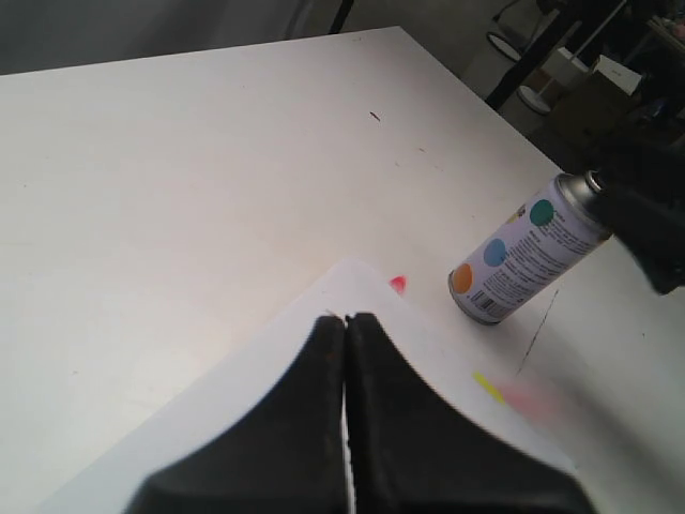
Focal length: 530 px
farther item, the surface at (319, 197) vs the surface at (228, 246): The surface at (319, 197)
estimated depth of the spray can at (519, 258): 0.398 m
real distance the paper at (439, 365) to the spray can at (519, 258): 0.101 m
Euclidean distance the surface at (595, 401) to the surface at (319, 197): 0.300 m
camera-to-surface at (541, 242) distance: 0.380 m
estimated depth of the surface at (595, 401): 0.465 m
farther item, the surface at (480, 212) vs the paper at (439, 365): The surface at (480, 212)
